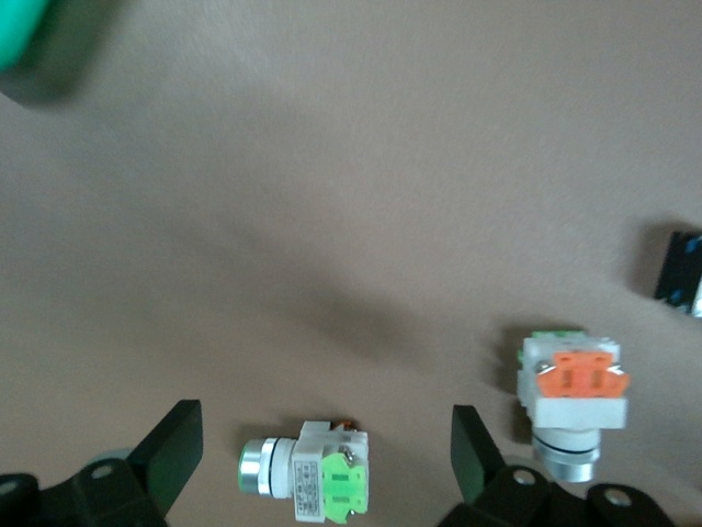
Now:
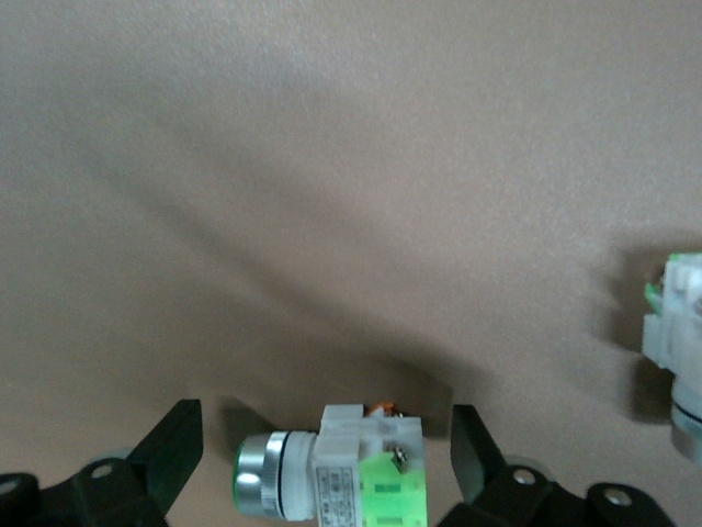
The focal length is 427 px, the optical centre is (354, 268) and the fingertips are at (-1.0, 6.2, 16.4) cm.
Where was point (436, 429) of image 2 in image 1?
[376, 440]
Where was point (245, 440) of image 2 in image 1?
[248, 443]
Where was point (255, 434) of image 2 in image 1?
[255, 438]
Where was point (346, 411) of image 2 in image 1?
[318, 425]
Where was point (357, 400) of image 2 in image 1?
[326, 418]
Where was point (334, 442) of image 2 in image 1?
[307, 445]
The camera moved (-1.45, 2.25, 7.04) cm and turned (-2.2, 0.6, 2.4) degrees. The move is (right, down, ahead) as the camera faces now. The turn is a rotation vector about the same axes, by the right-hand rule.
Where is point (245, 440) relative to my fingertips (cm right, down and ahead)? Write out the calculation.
In image 1: (248, 443)
Lens distortion: small
Without the rotation = (248, 443) rotated by (2.2, -0.6, -2.4) degrees = (252, 429)
Shift in y = 429 - 440 = -11 px
Pixels from centre = 429 - 268 = 161 px
Depth = (focal length × move down - pixels from centre × move ahead) / shift = (427 × 2.25 - 161 × 7.04) / (-11) = (960.75 - 1133.44) / (-11) = -172.69 / (-11) = 15.7 cm
Right of the camera = (x - centre x) × depth / focal length = (245 - 354) × 15.7 / 427 = -4.0 cm
Down from the camera = (y - centre y) × depth / focal length = (440 - 268) × 15.7 / 427 = 6.3 cm
Offset = (right, down, depth) - fingertips = (-4.0, 6.3, 15.7) - (-1.0, 6.2, 16.4) = (-3.0, 0.1, -0.7) cm
Between the fingers? maybe
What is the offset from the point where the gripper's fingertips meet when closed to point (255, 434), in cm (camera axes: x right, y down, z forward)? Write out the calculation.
In image 1: (255, 438)
Lens distortion: small, but the point shifts too little to triangulate reliably
Depth by eye ≈ 15.6 cm
Right of the camera = (x - centre x) × depth / focal length = (255 - 354) × 15.6 / 427 = -3.6 cm
Down from the camera = (y - centre y) × depth / focal length = (434 - 268) × 15.6 / 427 = 6.1 cm
Offset = (right, down, depth) - fingertips = (-3.6, 6.1, 15.6) - (-1.0, 6.2, 16.4) = (-2.6, -0.1, -0.8) cm
Between the fingers? maybe
